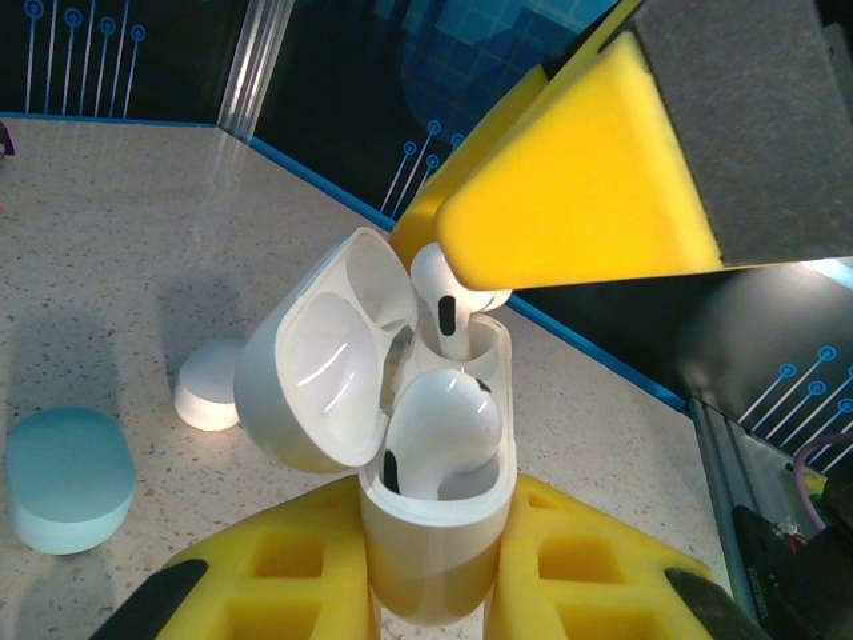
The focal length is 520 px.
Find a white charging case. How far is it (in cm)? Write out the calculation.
Location: (324, 374)
Edges: (300, 283), (499, 535)
Apparent size = sqrt((499 - 300)^2 + (535 - 283)^2) = 321 px
Actual size: about 4.3 cm
Depth = focal length * actual size / apparent size = 520 * 4.3 / 321 = 7.0 cm
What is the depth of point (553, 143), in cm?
7.3
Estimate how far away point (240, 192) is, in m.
0.551
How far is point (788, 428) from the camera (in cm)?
62.1
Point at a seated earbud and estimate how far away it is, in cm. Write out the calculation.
Location: (445, 430)
Edges: (392, 418), (492, 456)
Apparent size = sqrt((492 - 392)^2 + (456 - 418)^2) = 107 px
Actual size: about 1.4 cm
Depth = focal length * actual size / apparent size = 520 * 1.4 / 107 = 6.8 cm
